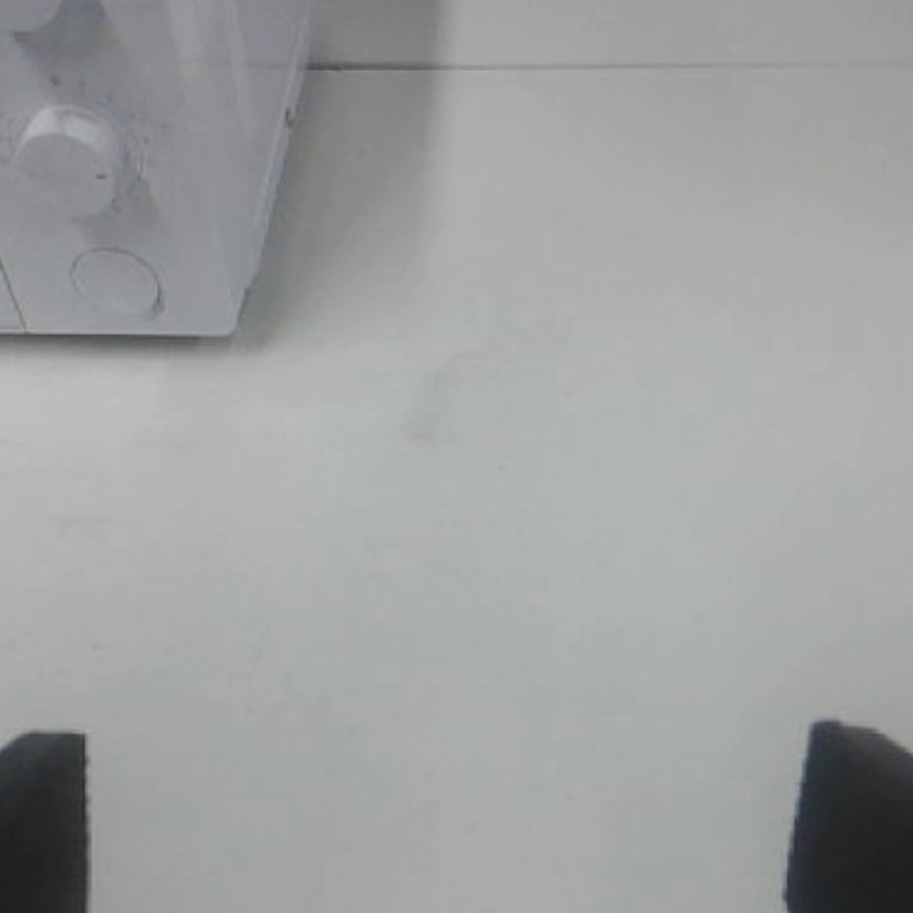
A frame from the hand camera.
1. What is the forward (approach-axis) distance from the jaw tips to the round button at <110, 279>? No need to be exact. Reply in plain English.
I'd say 407 mm.
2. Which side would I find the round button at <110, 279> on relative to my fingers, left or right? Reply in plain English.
Left, that's it.
